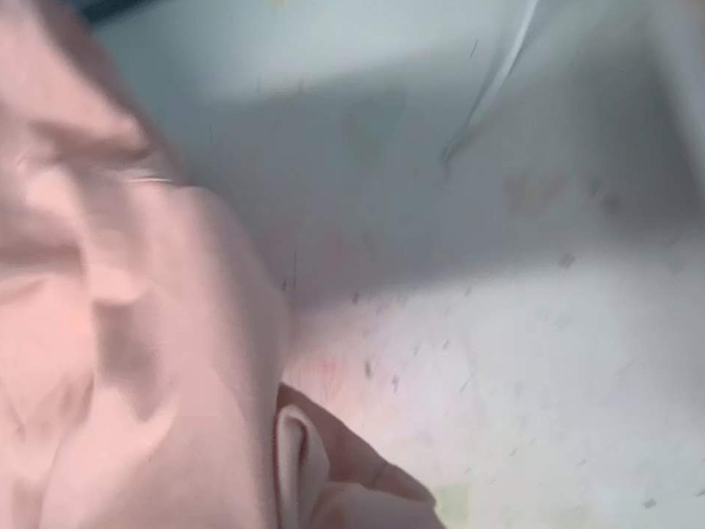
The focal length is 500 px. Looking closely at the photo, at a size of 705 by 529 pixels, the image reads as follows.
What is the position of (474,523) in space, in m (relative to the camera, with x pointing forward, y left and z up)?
(0.247, -0.056, -0.118)

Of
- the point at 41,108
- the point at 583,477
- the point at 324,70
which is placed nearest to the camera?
the point at 41,108

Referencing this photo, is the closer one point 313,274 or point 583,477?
point 583,477

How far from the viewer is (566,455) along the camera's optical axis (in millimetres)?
244

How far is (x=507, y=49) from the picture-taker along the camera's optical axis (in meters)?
0.307

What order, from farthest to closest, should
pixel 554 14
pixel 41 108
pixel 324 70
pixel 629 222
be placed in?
pixel 324 70
pixel 554 14
pixel 629 222
pixel 41 108

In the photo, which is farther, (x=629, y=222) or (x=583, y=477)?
(x=629, y=222)

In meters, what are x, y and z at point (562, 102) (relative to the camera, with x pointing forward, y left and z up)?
(0.289, -0.107, 0.078)

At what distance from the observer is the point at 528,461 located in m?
0.248

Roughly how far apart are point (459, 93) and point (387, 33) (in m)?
0.066

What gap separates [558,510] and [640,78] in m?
0.201

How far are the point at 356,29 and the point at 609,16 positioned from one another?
14.3 cm

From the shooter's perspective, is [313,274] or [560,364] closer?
[560,364]

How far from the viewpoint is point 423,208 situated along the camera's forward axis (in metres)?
0.297

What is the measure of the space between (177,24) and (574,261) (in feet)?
1.121

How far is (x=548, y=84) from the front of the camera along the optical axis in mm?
294

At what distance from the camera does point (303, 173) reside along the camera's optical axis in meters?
0.328

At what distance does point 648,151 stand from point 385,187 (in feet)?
0.419

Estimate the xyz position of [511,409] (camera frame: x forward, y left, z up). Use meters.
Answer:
(0.256, -0.075, -0.068)

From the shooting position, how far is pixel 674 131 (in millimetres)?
269

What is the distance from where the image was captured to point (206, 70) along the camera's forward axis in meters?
0.382

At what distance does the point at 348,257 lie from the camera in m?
0.303

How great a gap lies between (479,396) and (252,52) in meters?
0.272
